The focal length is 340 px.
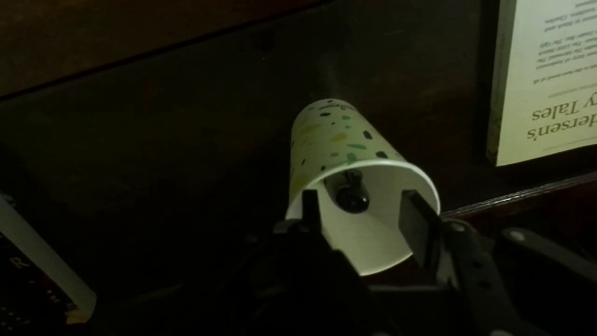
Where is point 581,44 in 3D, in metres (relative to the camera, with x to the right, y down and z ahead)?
(0.195, -0.087, 0.238)

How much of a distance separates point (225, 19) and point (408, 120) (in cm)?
16.0

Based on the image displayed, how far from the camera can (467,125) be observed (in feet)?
0.953

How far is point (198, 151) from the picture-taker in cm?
27.5

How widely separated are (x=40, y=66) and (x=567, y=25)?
353 millimetres

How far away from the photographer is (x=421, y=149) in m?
0.299

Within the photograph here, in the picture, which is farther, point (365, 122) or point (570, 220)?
point (570, 220)

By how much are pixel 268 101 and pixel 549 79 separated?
0.207 metres

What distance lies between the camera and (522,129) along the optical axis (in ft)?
0.895

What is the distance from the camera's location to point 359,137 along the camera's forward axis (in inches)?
7.67

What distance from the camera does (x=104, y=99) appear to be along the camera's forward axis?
243mm

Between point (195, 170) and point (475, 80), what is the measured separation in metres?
0.235

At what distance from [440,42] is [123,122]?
0.239m

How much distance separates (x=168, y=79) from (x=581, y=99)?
0.310m

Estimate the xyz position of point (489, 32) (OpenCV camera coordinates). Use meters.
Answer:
(0.137, -0.100, 0.248)

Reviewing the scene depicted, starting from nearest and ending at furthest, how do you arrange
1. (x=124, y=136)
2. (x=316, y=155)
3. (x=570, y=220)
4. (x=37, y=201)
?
(x=316, y=155) < (x=124, y=136) < (x=37, y=201) < (x=570, y=220)

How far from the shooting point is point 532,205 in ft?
1.139

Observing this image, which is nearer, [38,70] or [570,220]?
[38,70]

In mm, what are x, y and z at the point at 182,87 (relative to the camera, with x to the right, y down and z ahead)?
(-85, -59, 245)

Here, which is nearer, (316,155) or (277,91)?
(316,155)

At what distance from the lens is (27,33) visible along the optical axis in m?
0.216

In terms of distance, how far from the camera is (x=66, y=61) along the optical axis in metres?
0.227

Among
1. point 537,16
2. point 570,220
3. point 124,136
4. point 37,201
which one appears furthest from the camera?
point 570,220
